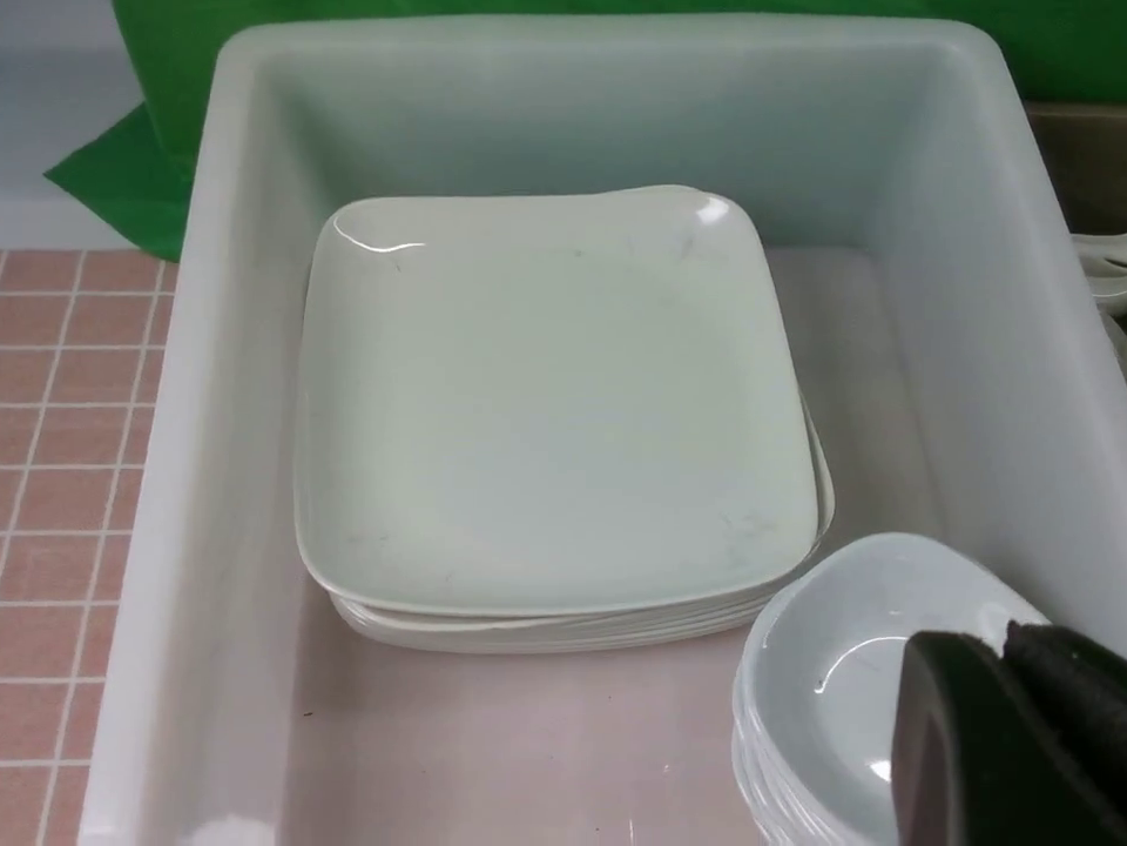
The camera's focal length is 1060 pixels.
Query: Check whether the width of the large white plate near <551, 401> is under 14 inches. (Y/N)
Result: Y
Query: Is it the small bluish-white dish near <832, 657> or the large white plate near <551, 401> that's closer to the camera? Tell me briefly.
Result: The small bluish-white dish is nearer the lens.
